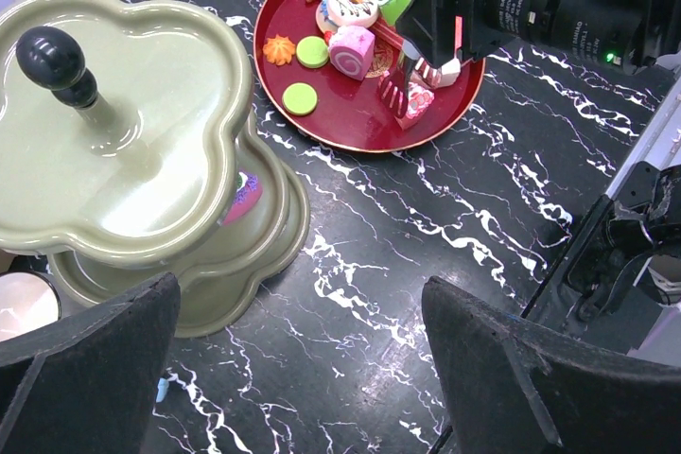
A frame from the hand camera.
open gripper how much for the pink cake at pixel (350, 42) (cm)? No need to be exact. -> 6 cm
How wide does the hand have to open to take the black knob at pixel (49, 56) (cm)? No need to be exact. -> 3 cm
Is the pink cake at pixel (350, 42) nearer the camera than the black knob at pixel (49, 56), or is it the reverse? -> the black knob
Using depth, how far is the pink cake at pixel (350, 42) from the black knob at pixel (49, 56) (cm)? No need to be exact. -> 37 cm
